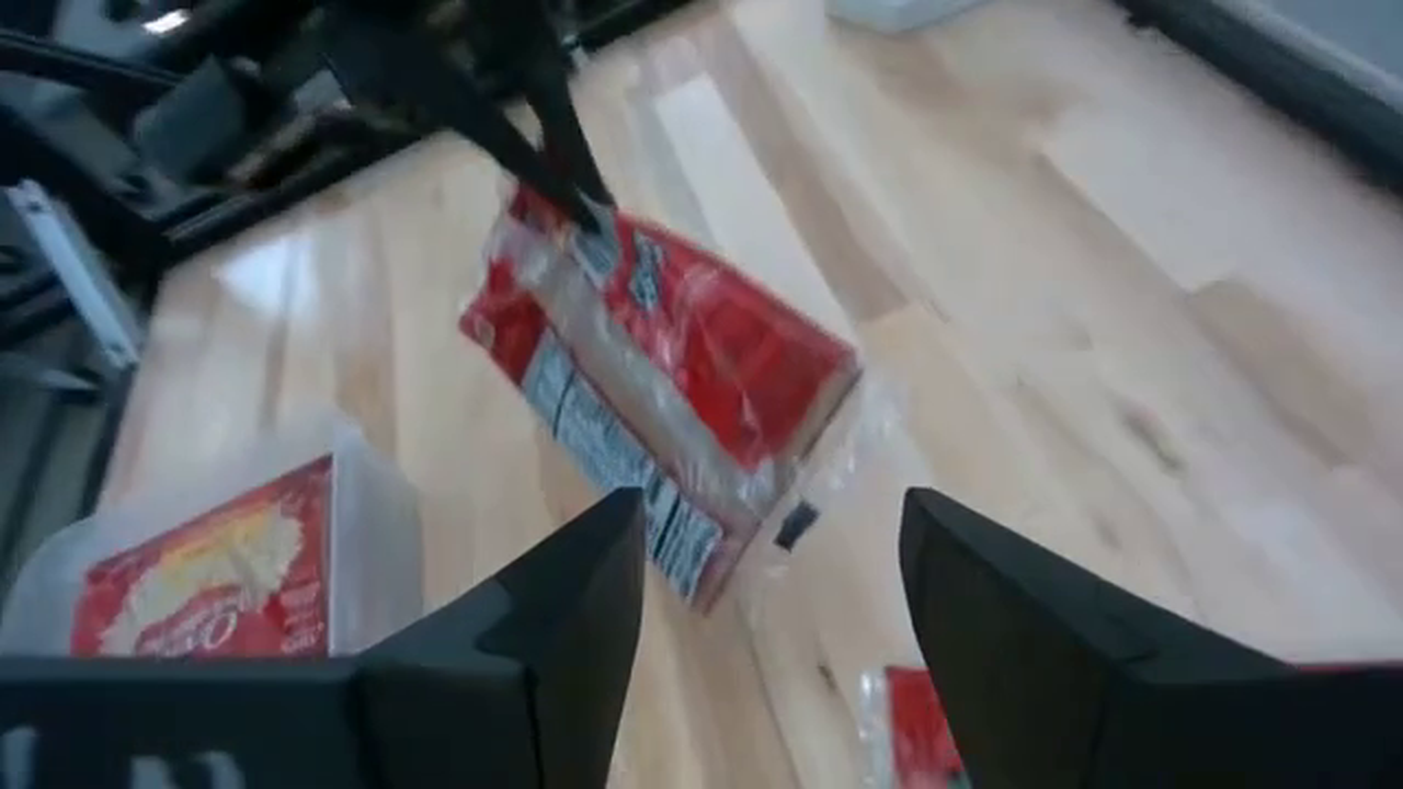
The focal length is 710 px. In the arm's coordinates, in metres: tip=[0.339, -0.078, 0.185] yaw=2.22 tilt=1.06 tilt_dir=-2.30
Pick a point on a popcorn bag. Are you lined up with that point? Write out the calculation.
Popcorn bag: pixel (251, 562)
Going straight down, the gripper lands at: (907, 761)
Offset right in the picture ≈ -0.278 m
Offset up in the picture ≈ 0.088 m
Picture right, in the arm's axes = (cos(yaw), sin(yaw)) = (cos(2.22), sin(2.22)) = (-0.605, 0.797)
Picture up, in the arm's axes = (-sin(yaw), cos(yaw)) = (-0.797, -0.605)
Move = offset right · picture right + offset up · picture up = -0.278 · (-0.605, 0.797) + 0.088 · (-0.797, -0.605) = (0.098, -0.275) m
New position = tip + move = (0.339, -0.078) + (0.098, -0.275) = (0.437, -0.353) m
Distance to move = √(0.098² + (-0.275)²) = 0.292 m
Lined up (within 0.02 m)? 0.292 ≥ 0.02, so no
